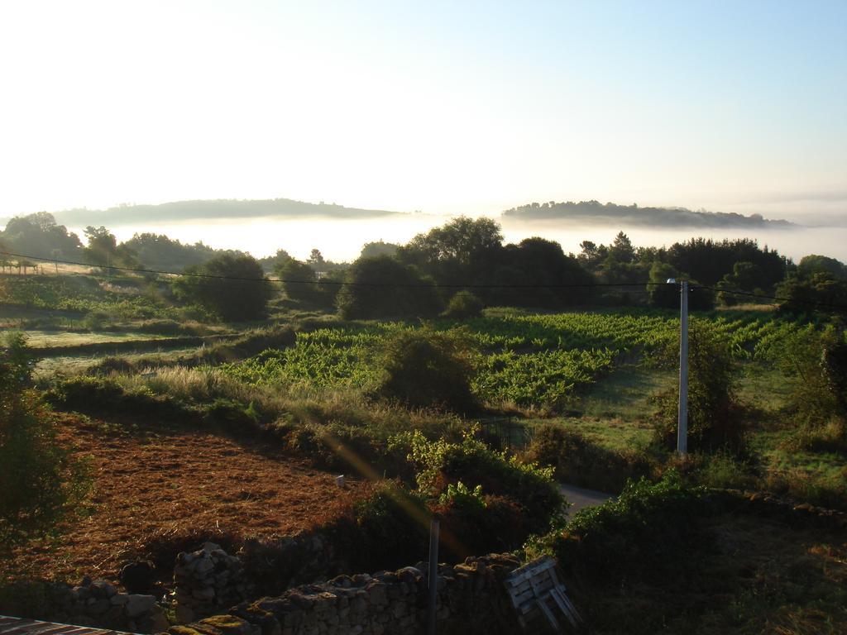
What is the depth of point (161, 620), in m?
7.27
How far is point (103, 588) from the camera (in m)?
7.38
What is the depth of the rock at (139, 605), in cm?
723.4
